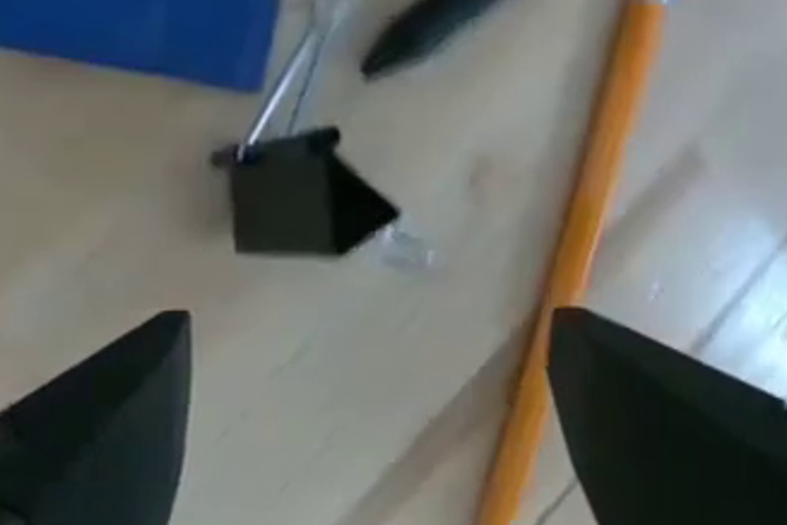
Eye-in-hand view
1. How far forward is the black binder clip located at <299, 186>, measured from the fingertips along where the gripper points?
2.7 centimeters forward.
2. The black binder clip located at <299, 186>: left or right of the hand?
Left, that's it.
